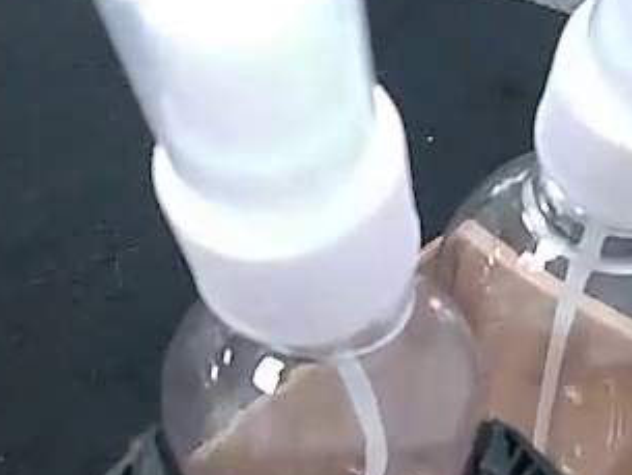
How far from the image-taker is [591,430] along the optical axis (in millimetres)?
150

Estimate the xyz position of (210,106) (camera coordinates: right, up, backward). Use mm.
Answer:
(-8, 9, -70)

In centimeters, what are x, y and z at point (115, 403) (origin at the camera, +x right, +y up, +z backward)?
(-4.6, -3.8, -21.6)

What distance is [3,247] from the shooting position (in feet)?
0.805

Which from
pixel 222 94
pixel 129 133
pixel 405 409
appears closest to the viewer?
pixel 222 94

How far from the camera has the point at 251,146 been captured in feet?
0.236

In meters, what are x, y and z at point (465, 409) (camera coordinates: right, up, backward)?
(0.018, -0.021, -0.115)

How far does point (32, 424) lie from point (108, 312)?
1.30 inches

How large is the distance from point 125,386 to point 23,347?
2.7 centimetres

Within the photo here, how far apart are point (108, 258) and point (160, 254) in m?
0.013

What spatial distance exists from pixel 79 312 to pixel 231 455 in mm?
135

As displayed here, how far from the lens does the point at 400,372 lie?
0.338 ft

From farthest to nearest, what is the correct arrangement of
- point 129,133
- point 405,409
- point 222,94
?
point 129,133 > point 405,409 > point 222,94

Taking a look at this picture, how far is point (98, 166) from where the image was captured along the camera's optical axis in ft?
0.863

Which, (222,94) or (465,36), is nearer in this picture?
(222,94)

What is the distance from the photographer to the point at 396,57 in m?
0.294

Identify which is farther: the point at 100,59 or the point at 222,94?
the point at 100,59

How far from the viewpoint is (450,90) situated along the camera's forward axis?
28.4 cm

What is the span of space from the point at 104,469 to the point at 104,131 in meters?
0.104

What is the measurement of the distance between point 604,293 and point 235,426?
56 mm

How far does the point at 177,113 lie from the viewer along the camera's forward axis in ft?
0.234

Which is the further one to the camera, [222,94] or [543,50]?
[543,50]

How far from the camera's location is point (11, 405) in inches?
8.49
